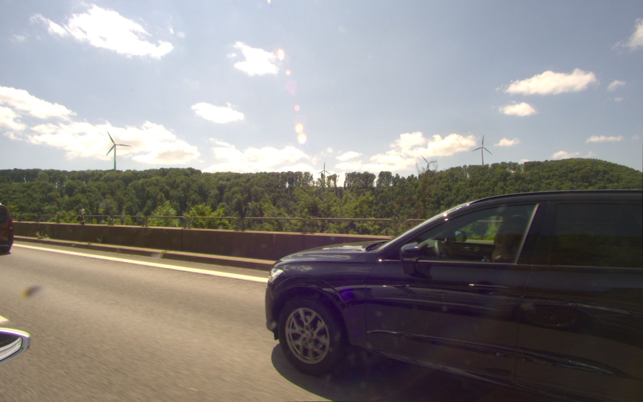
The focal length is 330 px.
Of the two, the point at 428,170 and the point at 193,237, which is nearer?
the point at 193,237

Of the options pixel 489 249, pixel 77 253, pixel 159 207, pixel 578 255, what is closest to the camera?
pixel 578 255

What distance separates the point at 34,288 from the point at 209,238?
14.6 ft

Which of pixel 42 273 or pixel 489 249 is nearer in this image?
pixel 489 249

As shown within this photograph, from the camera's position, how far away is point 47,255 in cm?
1156

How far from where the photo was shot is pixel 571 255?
2.18 m

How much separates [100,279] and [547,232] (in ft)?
27.6

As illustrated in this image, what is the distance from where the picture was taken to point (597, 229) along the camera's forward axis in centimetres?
216

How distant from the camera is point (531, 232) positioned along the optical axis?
335cm

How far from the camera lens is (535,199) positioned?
263 centimetres

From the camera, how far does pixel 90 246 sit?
13072 millimetres

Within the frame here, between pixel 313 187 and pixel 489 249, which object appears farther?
pixel 313 187

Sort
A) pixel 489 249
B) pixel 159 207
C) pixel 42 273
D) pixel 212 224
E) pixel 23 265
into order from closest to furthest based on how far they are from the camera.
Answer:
pixel 489 249, pixel 42 273, pixel 23 265, pixel 212 224, pixel 159 207

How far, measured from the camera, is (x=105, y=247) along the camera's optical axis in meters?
12.5

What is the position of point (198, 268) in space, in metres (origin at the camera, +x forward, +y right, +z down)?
(8.64, -3.26, 1.56)

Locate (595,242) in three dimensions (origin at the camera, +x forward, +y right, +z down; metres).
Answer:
(2.05, 1.71, 0.21)

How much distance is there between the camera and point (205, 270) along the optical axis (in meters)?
8.39

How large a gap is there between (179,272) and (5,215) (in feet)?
27.6

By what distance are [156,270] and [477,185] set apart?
10564mm

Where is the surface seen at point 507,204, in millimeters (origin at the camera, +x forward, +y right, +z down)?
(2717, 1535, -19)

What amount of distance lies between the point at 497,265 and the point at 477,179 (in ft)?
28.7

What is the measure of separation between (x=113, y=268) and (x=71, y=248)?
6282mm

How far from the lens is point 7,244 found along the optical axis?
11.5 m
